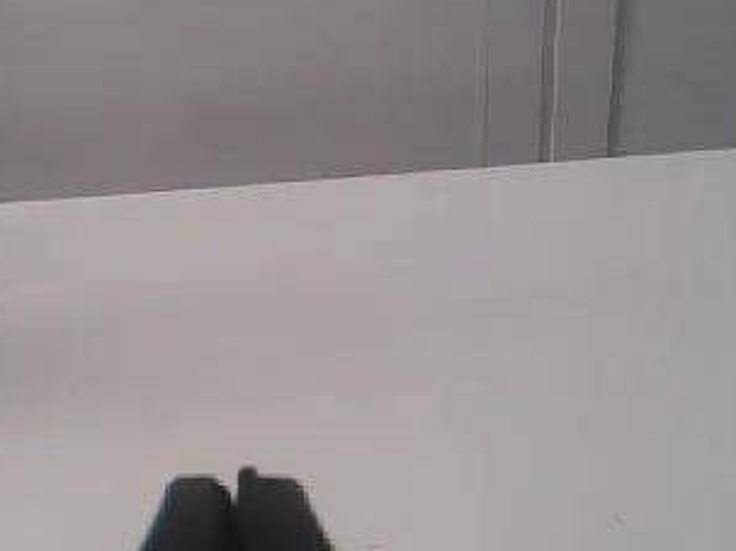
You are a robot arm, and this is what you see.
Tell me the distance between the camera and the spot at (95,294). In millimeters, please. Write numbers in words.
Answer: six hundred twenty-one millimetres
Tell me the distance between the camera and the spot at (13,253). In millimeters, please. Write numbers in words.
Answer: six hundred seventy-three millimetres
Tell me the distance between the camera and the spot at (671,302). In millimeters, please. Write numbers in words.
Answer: six hundred five millimetres
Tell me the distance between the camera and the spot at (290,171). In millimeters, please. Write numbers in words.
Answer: one thousand six millimetres
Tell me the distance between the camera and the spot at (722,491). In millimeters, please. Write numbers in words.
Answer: four hundred sixty-three millimetres
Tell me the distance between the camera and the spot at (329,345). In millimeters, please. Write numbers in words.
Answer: five hundred sixty-seven millimetres
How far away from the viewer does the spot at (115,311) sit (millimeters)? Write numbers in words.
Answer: six hundred two millimetres
